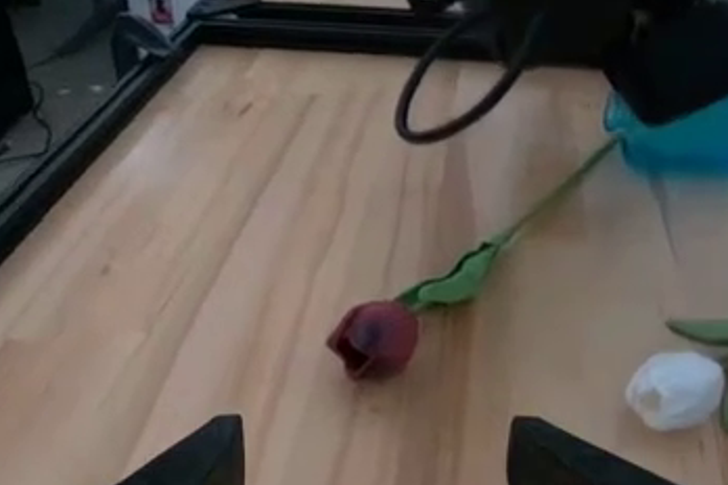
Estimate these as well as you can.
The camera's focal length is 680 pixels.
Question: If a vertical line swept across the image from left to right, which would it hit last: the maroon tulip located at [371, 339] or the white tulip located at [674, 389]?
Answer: the white tulip

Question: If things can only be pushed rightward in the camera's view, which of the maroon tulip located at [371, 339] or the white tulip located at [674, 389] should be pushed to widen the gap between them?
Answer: the white tulip

